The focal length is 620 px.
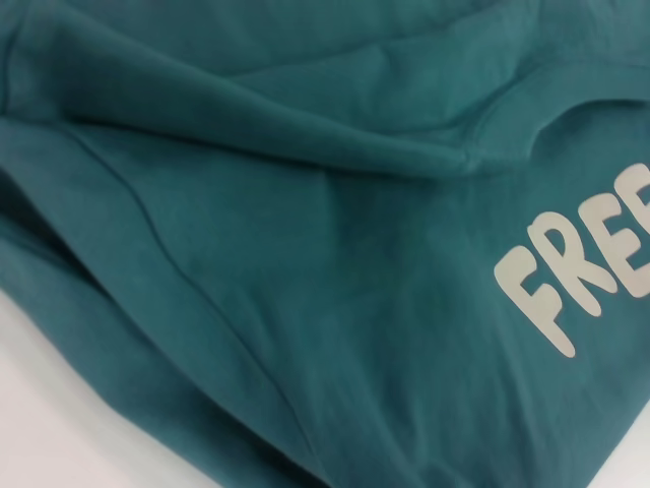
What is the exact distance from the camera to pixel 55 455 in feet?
0.57

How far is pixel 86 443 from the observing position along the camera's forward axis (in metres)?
0.18

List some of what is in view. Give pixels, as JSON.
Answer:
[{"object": "lettering", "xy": [579, 286]}, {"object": "blue shirt", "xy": [306, 255]}]

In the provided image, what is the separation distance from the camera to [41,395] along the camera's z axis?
0.586 feet

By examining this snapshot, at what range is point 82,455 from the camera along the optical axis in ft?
0.58

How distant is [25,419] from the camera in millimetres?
175
